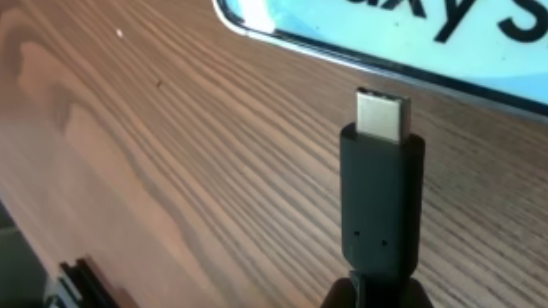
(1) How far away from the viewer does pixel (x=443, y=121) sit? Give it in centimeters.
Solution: Close to 23.4 centimeters.
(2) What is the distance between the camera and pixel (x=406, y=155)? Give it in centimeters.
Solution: Depth: 8.8 centimeters.
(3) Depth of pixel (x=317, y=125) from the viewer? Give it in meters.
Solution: Roughly 0.293 meters from the viewpoint.
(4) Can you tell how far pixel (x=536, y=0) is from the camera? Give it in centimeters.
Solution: It's about 6.3 centimeters away.
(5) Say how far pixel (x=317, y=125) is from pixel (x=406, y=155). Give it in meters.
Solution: About 0.205 meters apart.
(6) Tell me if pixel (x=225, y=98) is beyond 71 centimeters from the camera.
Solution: no
